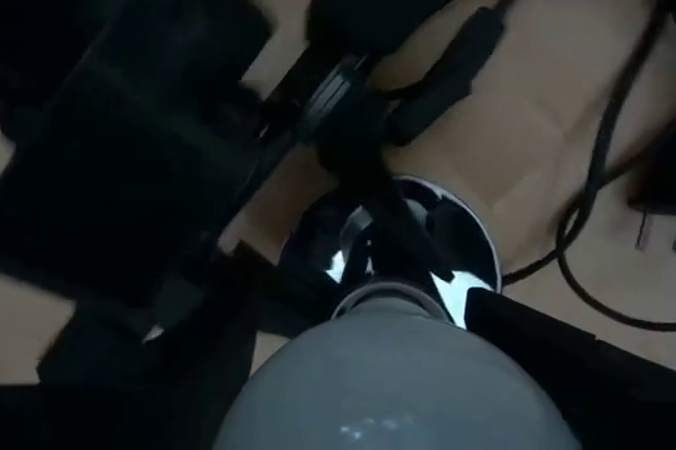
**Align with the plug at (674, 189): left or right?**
Looks like right.

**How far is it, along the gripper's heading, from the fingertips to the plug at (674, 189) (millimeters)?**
The plug at (674, 189): 73 mm.

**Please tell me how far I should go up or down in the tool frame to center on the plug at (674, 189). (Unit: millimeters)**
Should be 10 mm up.

